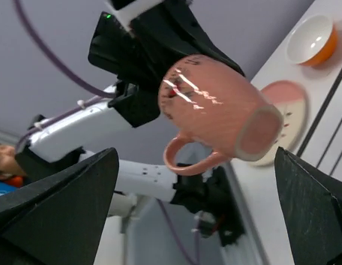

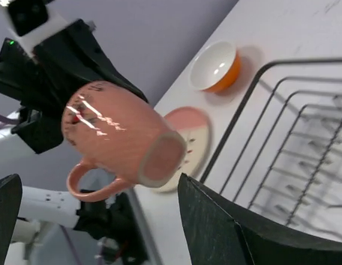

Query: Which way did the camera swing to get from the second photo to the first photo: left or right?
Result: left
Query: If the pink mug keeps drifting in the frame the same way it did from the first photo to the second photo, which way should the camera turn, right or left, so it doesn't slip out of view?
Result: left
